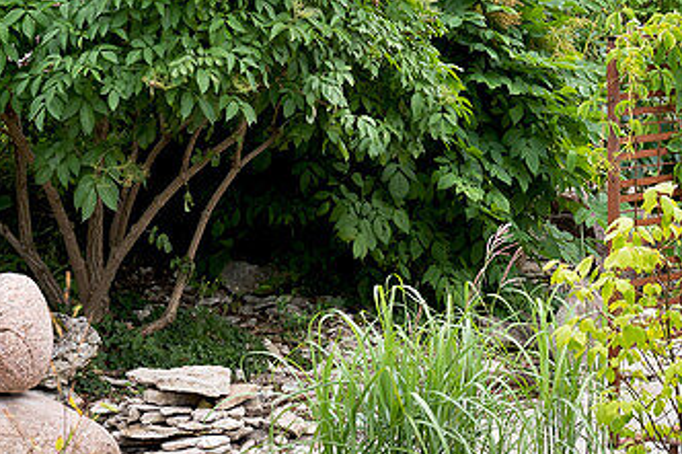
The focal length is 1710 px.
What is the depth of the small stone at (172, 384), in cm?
564.1
